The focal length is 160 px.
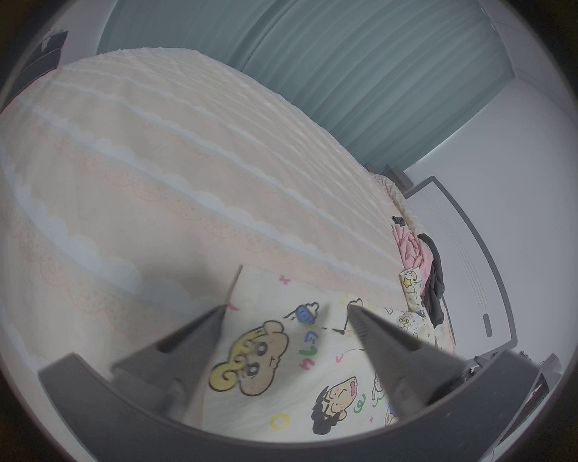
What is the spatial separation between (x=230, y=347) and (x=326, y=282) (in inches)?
4.29

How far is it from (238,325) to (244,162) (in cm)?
16.9

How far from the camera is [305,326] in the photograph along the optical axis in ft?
0.345

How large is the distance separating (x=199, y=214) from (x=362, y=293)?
206 mm

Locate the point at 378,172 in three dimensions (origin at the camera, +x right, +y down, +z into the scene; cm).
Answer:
(94.3, -60.8, 144.7)

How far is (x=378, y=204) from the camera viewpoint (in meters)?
0.576

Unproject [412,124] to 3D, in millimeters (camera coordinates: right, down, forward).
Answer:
(1100, -937, 982)

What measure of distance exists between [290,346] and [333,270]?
0.333ft

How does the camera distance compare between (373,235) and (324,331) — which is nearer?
(324,331)

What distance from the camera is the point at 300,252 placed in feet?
0.505

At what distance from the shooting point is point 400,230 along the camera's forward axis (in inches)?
20.00

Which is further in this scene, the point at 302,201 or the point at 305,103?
the point at 305,103

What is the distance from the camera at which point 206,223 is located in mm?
108

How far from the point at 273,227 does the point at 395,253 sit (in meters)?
0.415

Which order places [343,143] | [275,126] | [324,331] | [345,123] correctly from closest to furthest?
1. [324,331]
2. [275,126]
3. [345,123]
4. [343,143]

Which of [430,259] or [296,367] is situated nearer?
[296,367]

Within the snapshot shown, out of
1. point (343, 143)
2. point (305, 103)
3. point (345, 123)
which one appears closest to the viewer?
point (305, 103)

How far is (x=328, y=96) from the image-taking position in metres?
0.896

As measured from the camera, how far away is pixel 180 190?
106 mm

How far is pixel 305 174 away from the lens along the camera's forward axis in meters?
0.266

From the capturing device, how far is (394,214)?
2.389ft

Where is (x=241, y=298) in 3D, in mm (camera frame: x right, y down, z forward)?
(-30, 43, 93)

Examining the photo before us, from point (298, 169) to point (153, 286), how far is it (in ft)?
0.832
